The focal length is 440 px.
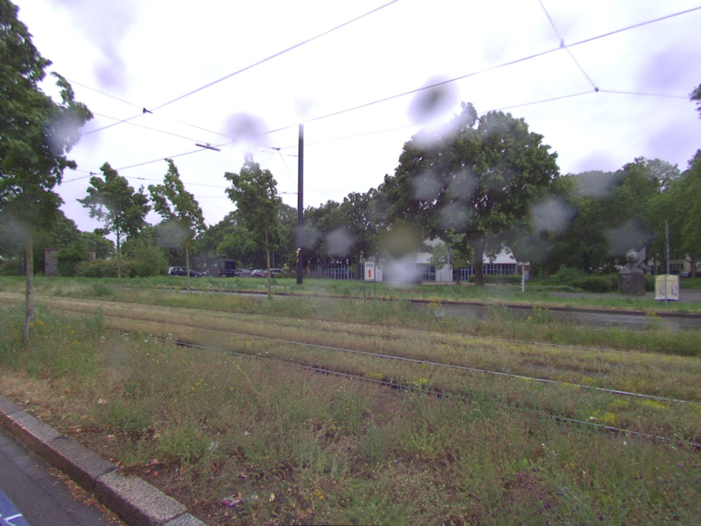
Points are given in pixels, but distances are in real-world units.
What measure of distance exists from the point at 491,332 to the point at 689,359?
357cm

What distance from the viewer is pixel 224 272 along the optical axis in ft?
161

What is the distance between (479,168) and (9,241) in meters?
54.5

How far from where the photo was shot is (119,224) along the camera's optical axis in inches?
918

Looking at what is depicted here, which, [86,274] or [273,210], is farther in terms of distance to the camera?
[86,274]

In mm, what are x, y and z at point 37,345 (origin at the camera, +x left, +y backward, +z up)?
(5135, -6863, -1318)

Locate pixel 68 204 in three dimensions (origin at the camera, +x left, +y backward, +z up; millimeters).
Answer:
(4783, -7133, 954)

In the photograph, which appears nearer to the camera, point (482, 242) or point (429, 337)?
point (429, 337)

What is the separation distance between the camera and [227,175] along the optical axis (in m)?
17.1

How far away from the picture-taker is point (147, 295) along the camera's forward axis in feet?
65.2

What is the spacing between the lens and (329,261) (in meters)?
52.6

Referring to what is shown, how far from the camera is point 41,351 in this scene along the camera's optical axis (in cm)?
672

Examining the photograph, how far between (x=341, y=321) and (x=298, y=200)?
1948 cm

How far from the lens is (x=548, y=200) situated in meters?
28.3

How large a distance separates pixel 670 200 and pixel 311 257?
125 ft

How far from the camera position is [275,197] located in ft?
57.5

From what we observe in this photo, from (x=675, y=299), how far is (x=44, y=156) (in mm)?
19057

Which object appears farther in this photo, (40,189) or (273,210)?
(273,210)

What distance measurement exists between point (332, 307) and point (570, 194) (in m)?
22.0

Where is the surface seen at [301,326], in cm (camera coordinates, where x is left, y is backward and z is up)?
(128, -1119, -160)

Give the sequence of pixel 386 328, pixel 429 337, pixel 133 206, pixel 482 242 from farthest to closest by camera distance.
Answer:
pixel 482 242 > pixel 133 206 > pixel 386 328 > pixel 429 337

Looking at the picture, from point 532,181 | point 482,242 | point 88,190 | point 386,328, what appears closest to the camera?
point 386,328

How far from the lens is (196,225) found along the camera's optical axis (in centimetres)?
2055
